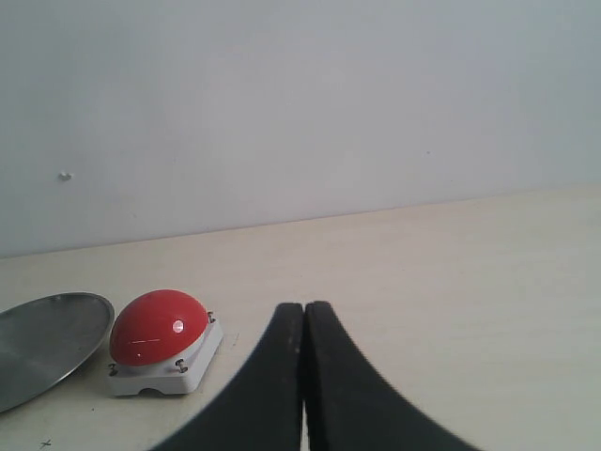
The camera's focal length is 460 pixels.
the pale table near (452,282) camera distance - 0.496m.
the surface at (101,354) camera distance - 0.488m.
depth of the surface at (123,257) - 0.692m.
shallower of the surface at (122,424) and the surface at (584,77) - The surface at (122,424).
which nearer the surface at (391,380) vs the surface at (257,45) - The surface at (391,380).
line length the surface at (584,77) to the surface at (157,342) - 0.589m.
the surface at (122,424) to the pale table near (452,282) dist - 0.345m.
